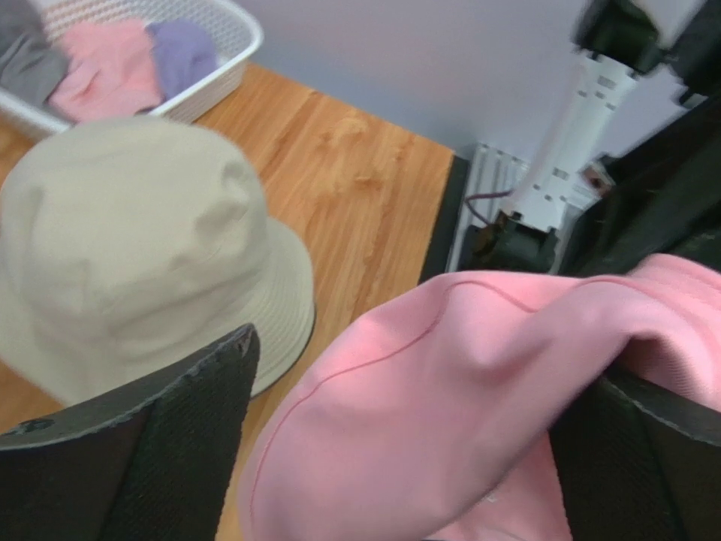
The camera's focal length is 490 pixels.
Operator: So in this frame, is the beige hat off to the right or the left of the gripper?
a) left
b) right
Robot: a) left
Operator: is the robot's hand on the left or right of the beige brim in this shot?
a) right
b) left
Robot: a) right
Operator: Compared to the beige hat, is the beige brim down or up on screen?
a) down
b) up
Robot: a) down
